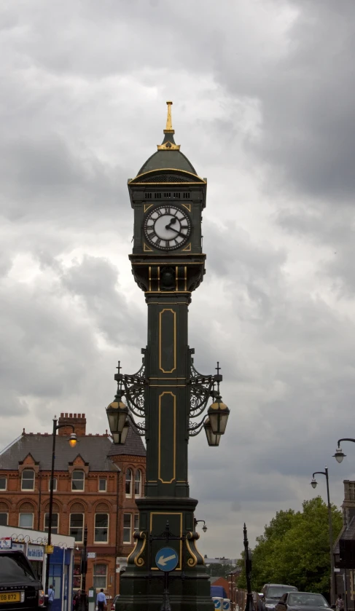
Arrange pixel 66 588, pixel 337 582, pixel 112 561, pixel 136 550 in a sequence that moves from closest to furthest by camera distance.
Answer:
pixel 136 550, pixel 66 588, pixel 112 561, pixel 337 582

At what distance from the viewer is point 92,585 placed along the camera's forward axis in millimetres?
60438

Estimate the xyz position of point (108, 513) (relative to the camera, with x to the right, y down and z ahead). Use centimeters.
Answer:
(-517, 1569, 6222)

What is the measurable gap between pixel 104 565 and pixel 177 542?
147 feet

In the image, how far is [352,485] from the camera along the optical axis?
75.6 meters

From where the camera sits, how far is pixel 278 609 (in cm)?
2130

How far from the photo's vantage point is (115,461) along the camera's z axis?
6381 cm

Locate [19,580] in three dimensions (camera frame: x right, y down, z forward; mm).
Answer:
(-2691, 4687, 14016)

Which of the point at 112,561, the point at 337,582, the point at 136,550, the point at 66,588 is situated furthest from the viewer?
the point at 337,582

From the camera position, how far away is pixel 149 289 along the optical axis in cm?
2061

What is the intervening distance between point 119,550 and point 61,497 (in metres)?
5.95

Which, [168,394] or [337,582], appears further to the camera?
[337,582]

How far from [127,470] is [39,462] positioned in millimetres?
6768

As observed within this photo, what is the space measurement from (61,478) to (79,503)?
2.33m

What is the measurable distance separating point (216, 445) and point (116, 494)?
44679 mm

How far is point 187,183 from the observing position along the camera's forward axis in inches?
829

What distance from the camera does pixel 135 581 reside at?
1859 centimetres

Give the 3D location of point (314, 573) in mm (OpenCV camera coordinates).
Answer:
(12766, 24989, 76750)

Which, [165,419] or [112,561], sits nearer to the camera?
[165,419]

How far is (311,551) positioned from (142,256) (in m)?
62.5

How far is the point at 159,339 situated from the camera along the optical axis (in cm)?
2019

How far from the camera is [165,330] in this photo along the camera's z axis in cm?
2028

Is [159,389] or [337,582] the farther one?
[337,582]
